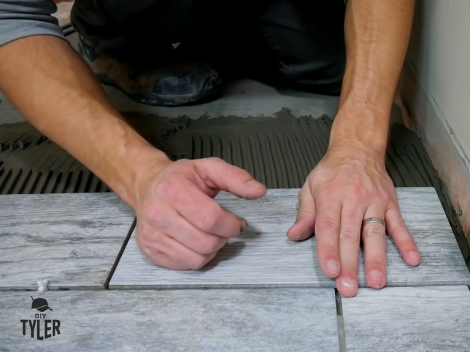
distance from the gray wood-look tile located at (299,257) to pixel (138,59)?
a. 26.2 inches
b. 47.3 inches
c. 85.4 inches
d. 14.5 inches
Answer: a.
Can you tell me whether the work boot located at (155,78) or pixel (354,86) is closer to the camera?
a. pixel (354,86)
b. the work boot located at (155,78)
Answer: a.
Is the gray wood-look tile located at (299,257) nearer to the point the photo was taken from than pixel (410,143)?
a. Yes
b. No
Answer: a.
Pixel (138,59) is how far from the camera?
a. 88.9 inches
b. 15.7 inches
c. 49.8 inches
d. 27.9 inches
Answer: c.
